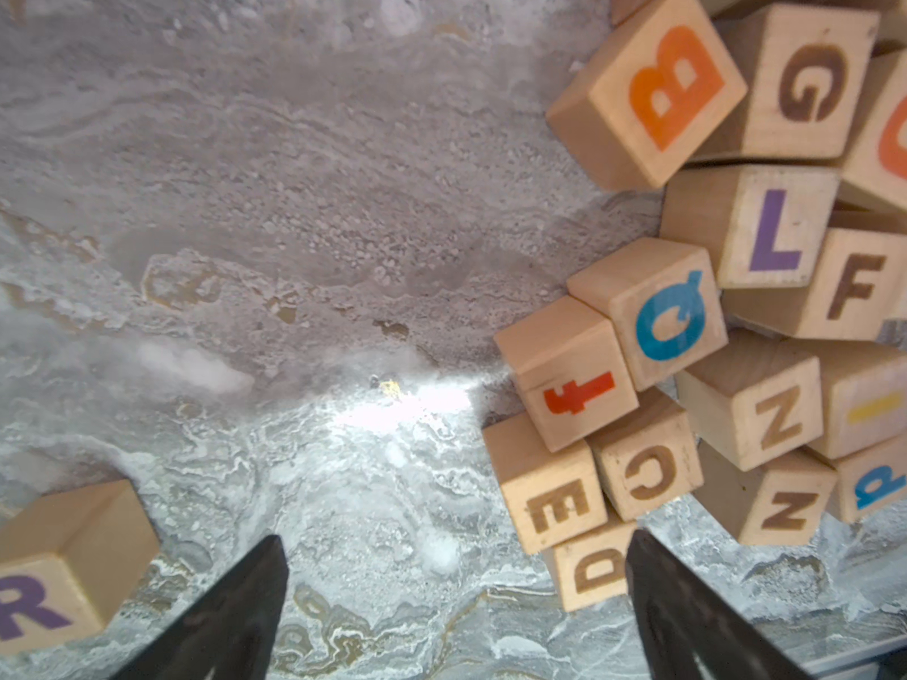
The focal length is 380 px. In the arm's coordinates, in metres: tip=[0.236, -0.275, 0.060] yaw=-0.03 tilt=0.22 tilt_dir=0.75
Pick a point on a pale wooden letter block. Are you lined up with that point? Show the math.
Pale wooden letter block: pixel (41, 589)
Going straight down, the gripper lands at: (438, 437)
Error right in the image ≈ -0.112 m
Error up in the image ≈ -0.015 m
Image right, in the arm's axes = (cos(yaw), sin(yaw)) = (cos(-0.03), sin(-0.03)) = (1.000, -0.030)
Image up, in the arm's axes = (-sin(yaw), cos(yaw)) = (0.030, 1.000)
Move = error right × image right + error up × image up = -0.112 × (1.000, -0.030) + (-0.015) × (0.030, 1.000) = (-0.112, -0.012) m
Goal = tip + move = (0.236, -0.275) + (-0.112, -0.012) = (0.124, -0.287) m
Length of the move = √((-0.112)² + (-0.012)²) = 0.113 m
Lined up (within 0.02 m)? 0.113 ≥ 0.02, so no
